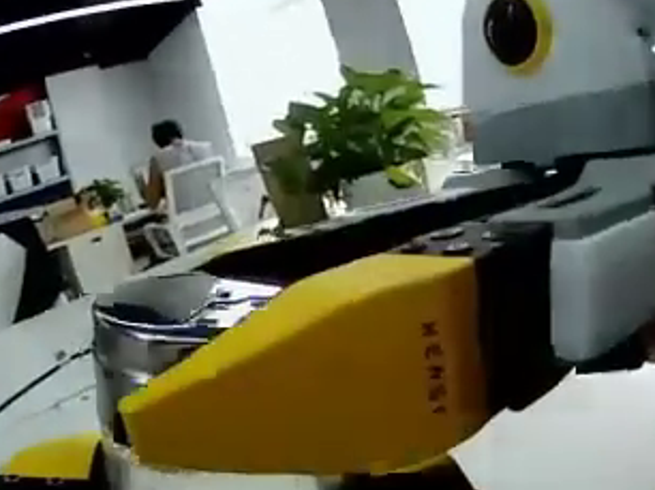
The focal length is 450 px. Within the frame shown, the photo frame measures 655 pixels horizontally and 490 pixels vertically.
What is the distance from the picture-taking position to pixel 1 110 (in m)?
4.01

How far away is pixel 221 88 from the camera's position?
4.22 metres

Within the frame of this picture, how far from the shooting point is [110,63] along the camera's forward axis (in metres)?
4.79

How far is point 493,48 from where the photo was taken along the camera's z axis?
12.8cm

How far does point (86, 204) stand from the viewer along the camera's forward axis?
2924 millimetres

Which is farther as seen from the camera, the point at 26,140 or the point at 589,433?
the point at 26,140

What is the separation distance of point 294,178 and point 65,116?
4.70 m

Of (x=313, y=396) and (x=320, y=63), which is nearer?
(x=313, y=396)

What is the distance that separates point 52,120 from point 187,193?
9.780 ft

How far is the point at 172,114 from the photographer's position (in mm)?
5095

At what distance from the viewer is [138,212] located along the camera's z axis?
3.03 m

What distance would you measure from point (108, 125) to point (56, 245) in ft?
9.05

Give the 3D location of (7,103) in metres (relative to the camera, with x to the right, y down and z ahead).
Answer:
(-3.630, -1.683, 4.068)

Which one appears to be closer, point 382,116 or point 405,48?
point 382,116

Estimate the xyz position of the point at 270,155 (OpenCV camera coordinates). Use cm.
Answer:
(-14.7, -23.9, 117.5)

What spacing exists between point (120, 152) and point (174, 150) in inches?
100.09

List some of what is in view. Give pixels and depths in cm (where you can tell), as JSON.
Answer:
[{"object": "green plant", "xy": [362, 135], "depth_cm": 91.5}, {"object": "metal cap", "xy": [170, 328]}, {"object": "white table", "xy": [549, 446], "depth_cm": 29.7}]

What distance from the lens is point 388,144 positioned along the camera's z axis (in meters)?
0.92
